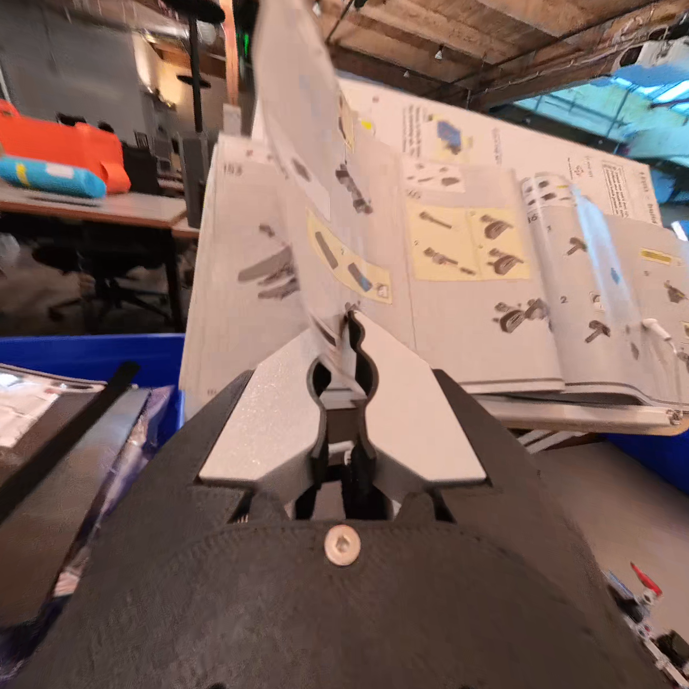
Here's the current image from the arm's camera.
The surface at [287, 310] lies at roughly 19.1 cm from the camera.
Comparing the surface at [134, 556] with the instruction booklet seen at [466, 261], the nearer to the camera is the surface at [134, 556].
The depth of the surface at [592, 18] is 367.0 cm.
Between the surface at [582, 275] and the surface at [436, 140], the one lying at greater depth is the surface at [436, 140].
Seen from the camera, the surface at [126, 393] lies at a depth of 28.7 cm.
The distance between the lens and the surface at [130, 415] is 26.6 cm.
